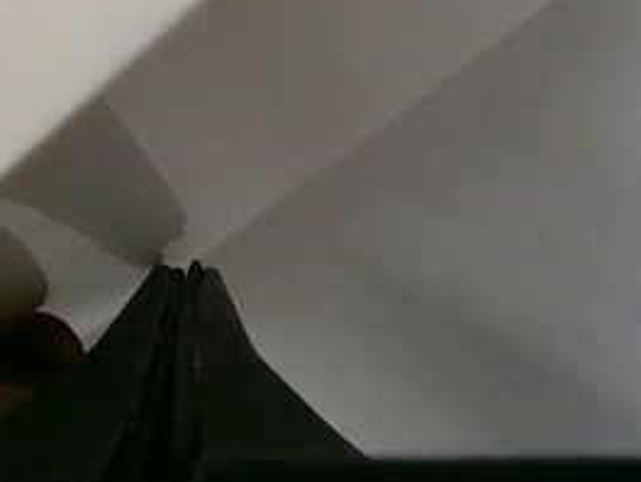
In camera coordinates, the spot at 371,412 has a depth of 30.4 cm.
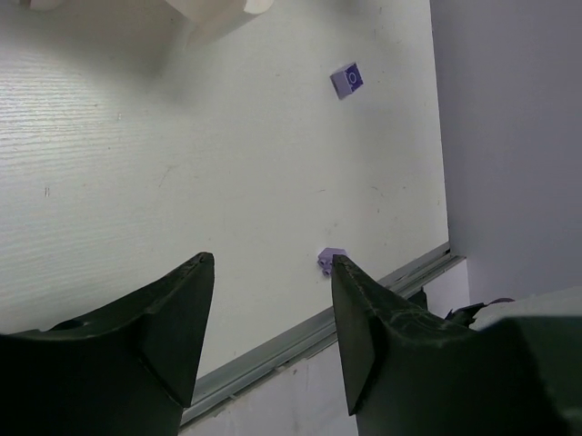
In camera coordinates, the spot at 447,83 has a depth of 68.1 cm.
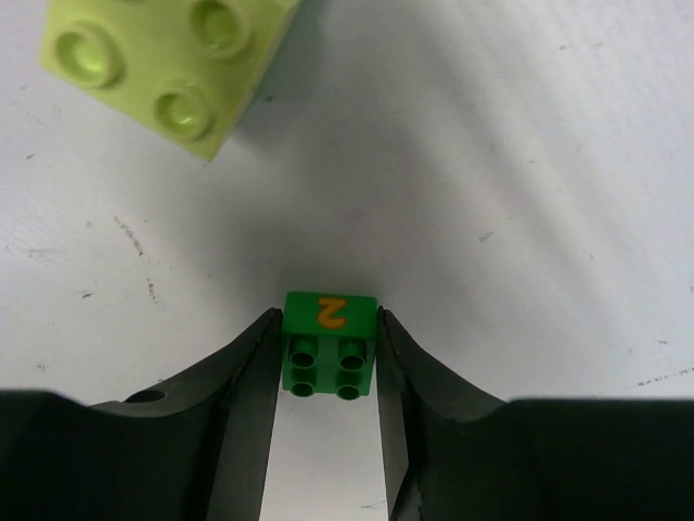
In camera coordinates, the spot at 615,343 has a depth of 16.0 cm.
